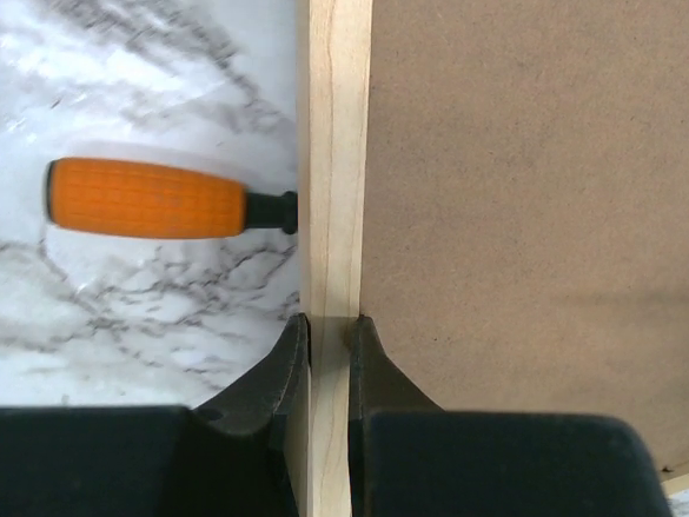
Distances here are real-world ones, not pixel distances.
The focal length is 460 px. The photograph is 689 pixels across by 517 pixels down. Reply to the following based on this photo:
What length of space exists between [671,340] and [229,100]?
242mm

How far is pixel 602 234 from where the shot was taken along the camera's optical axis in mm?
194

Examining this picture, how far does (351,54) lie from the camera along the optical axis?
0.129m

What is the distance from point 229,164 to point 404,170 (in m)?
0.072

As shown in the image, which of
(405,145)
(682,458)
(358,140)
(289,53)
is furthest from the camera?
(682,458)

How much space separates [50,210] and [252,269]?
3.00 inches

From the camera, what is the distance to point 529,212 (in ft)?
0.589

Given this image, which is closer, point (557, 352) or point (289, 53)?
point (289, 53)

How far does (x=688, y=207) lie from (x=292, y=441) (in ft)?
0.717

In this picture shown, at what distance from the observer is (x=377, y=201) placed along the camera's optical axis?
6.33 inches

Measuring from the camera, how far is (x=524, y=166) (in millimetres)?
173

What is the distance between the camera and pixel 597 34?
0.167m

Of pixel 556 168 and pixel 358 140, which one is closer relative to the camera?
pixel 358 140

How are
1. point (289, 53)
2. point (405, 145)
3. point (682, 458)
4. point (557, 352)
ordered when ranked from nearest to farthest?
1. point (405, 145)
2. point (289, 53)
3. point (557, 352)
4. point (682, 458)

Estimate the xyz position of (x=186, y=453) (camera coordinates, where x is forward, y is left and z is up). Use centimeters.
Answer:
(3.7, 1.3, -1.6)

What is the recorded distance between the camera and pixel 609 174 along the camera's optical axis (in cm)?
18.5

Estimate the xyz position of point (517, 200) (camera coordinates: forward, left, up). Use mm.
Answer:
(176, -67, 22)

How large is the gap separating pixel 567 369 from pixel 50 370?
8.94 inches

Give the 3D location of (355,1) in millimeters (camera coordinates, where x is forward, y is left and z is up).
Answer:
(125, -3, 69)

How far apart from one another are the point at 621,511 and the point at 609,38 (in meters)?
0.189

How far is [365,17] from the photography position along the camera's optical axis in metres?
0.128

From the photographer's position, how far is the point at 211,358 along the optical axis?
0.671 ft

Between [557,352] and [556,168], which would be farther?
[557,352]
